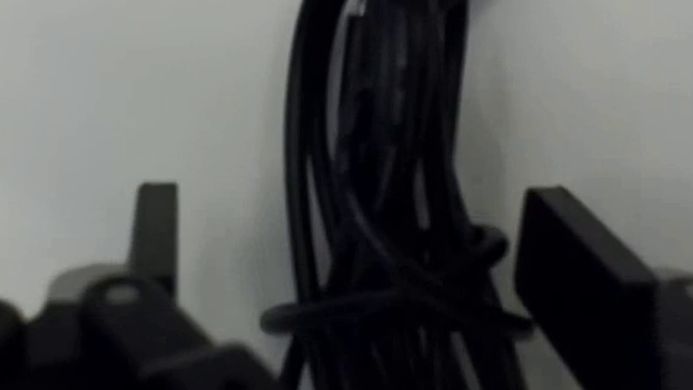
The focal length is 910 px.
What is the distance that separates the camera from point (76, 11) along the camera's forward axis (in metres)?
0.193

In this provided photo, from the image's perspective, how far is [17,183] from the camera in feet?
0.657

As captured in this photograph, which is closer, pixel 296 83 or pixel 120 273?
pixel 120 273

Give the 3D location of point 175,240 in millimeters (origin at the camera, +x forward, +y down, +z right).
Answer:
(139, 7, -27)

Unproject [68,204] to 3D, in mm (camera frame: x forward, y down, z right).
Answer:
(201, 3, -63)

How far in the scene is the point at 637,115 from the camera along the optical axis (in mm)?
198

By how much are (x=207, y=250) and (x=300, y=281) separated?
0.079 ft

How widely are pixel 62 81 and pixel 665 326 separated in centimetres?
13.2

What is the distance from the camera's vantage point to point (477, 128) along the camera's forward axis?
0.198m

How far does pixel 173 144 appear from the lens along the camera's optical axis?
0.651 ft

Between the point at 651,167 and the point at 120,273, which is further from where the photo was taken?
the point at 651,167

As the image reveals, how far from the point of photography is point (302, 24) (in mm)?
179

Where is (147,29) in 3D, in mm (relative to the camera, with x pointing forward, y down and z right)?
(194, -36, -43)

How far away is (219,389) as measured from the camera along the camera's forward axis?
0.096 metres

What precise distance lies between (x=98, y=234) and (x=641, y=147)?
11.7 cm

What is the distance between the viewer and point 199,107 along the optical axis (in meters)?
0.197

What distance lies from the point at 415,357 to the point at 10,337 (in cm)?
9.3

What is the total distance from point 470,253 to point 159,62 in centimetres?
7.7

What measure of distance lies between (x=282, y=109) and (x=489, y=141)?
0.144ft

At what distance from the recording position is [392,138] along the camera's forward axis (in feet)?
0.557
